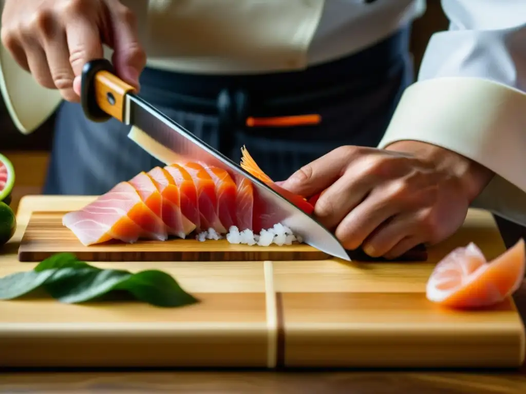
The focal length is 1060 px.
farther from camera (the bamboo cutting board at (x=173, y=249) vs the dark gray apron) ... the dark gray apron
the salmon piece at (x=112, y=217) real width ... 4 centimetres
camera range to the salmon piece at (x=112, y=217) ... 85 centimetres
